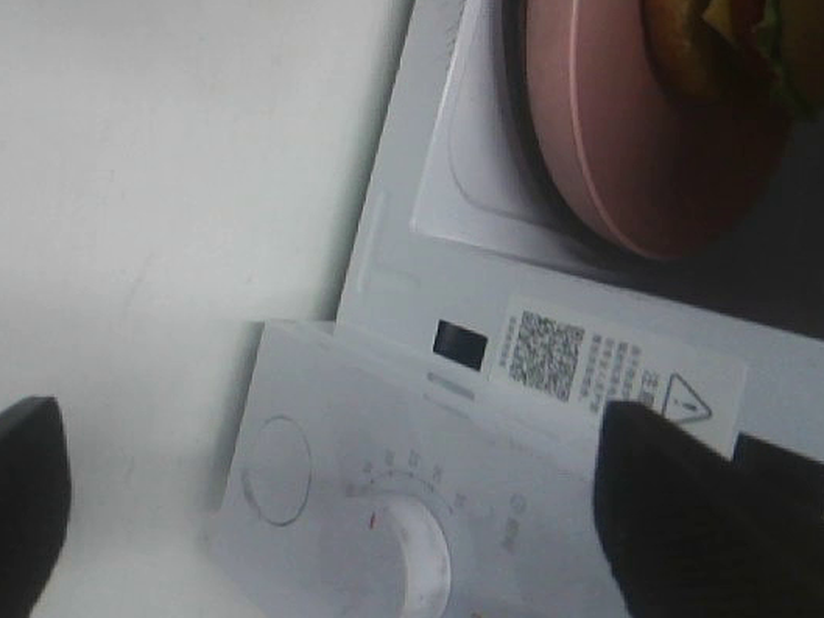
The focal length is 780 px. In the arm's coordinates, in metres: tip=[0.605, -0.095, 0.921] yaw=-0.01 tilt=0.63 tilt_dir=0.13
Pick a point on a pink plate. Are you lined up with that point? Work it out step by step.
Pink plate: at (656, 172)
Going straight down, the gripper lands at: (18, 230)
Error right in the picture ≈ 0.253 m
Error up in the picture ≈ 0.004 m
Picture right, in the arm's axes = (cos(yaw), sin(yaw)) = (cos(-0.01), sin(-0.01)) = (1.000, -0.010)
Picture up, in the arm's axes = (-sin(yaw), cos(yaw)) = (0.010, 1.000)
Move = error right × picture right + error up × picture up = 0.253 × (1.000, -0.010) + 0.004 × (0.010, 1.000) = (0.253, 0.001) m
Goal = tip + move = (0.605, -0.095) + (0.253, 0.001) = (0.858, -0.094) m
Distance to move = √(0.253² + 0.001²) = 0.253 m
Lined up (within 0.02 m)? 0.253 ≥ 0.02, so no
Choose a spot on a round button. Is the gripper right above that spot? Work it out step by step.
Round button: at (279, 467)
Going straight down, the gripper lands at: (18, 230)
Error right in the picture ≈ 0.070 m
Error up in the picture ≈ -0.089 m
Picture right, in the arm's axes = (cos(yaw), sin(yaw)) = (cos(-0.01), sin(-0.01)) = (1.000, -0.010)
Picture up, in the arm's axes = (-sin(yaw), cos(yaw)) = (0.010, 1.000)
Move = error right × picture right + error up × picture up = 0.070 × (1.000, -0.010) + (-0.089) × (0.010, 1.000) = (0.069, -0.090) m
Goal = tip + move = (0.605, -0.095) + (0.069, -0.090) = (0.674, -0.185) m
Distance to move = √(0.069² + (-0.090)²) = 0.113 m
Lined up (within 0.02 m)? 0.113 ≥ 0.02, so no
